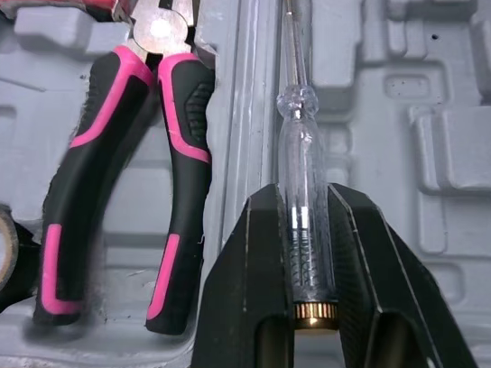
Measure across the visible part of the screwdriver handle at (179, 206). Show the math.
True size ≈ 9.7 cm
Edge pixels: (174, 334), (187, 53)
Size in pixels = sqrt((187 - 174)^2 + (334 - 53)^2) = 281 px
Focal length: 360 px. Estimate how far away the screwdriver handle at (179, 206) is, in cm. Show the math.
Distance from the camera = focal length * true size / size in pixels = 360 * 9.7 / 281 = 12.4 cm
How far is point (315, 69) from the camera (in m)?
0.13
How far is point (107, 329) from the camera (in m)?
0.12
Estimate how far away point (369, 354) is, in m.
0.06
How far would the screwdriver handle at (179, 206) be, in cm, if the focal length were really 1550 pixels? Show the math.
Distance from the camera = focal length * true size / size in pixels = 1550 * 9.7 / 281 = 53.5 cm
